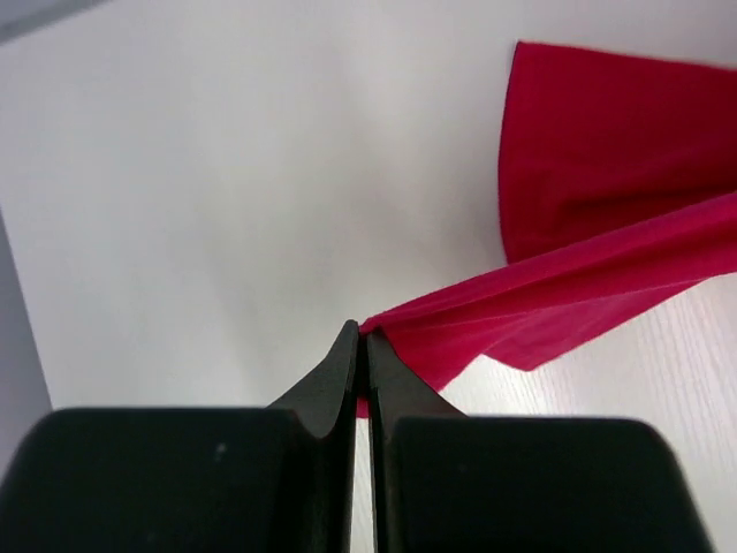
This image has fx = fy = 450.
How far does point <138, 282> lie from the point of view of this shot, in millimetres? about 363 millimetres
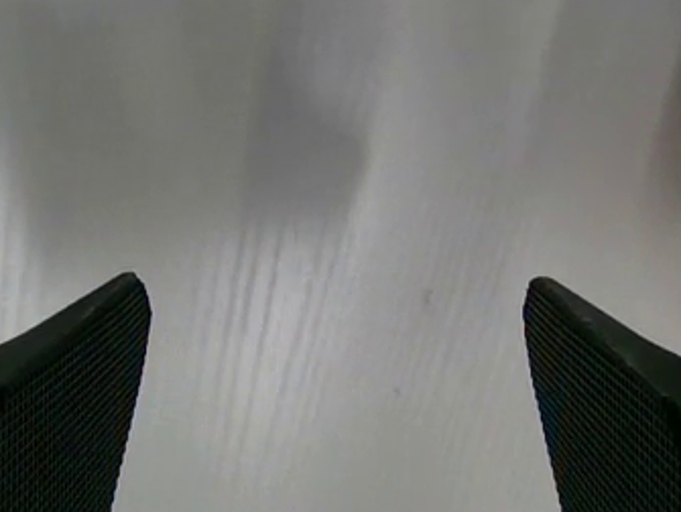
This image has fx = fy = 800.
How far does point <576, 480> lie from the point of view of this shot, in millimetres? about 122 millimetres
